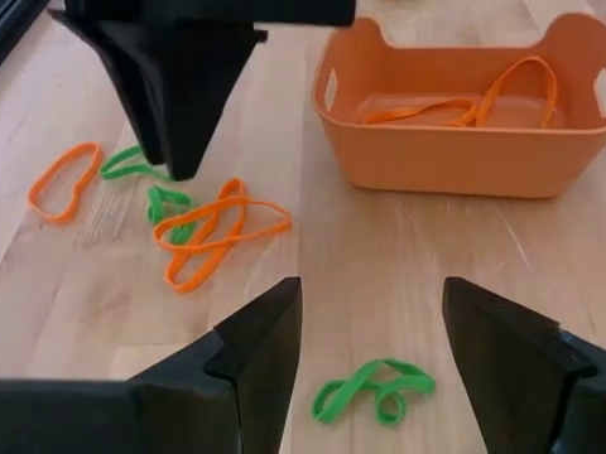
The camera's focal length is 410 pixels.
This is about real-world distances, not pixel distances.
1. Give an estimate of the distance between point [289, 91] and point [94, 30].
About 154 millimetres apart.
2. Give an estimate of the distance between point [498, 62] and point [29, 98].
About 379 millimetres apart.
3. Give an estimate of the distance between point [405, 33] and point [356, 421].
About 300 millimetres apart.
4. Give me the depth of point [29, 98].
373 millimetres, roughly.
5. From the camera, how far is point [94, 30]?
The camera is 186 millimetres from point [94, 30].
